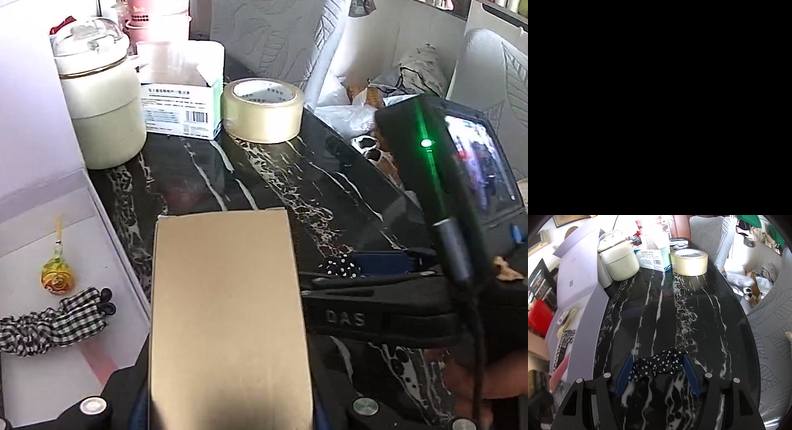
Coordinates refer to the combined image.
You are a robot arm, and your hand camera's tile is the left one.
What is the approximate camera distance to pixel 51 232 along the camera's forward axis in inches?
10.82

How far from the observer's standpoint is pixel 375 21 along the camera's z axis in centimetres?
186.1

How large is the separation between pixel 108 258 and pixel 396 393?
0.814 feet

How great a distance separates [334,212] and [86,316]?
0.241 m

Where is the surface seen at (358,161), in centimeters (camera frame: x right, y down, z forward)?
(11.6, -6.7, 40.7)

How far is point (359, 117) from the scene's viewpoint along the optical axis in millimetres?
1731

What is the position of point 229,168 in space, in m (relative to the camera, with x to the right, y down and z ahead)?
(-0.036, -0.052, 0.373)

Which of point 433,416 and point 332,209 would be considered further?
point 332,209

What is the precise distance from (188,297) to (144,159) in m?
0.316

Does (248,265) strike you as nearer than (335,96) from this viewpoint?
Yes

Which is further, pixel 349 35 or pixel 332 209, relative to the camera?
pixel 349 35

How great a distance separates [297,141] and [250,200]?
133 mm

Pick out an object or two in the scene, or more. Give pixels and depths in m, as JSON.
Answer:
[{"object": "black marble table", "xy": [283, 187], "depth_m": 0.356}, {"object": "gold rectangular box", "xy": [230, 366], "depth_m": 0.084}, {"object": "lollipop", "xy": [56, 274], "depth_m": 0.221}, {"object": "checked scrunchie", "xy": [48, 329], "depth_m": 0.185}, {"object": "open lilac gift box", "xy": [4, 265], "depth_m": 0.243}]

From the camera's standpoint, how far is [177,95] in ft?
1.239

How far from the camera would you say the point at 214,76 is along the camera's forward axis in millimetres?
374

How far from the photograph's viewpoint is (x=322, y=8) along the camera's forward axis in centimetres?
44.9

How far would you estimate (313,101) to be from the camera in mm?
550

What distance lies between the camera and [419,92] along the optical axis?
1685 mm
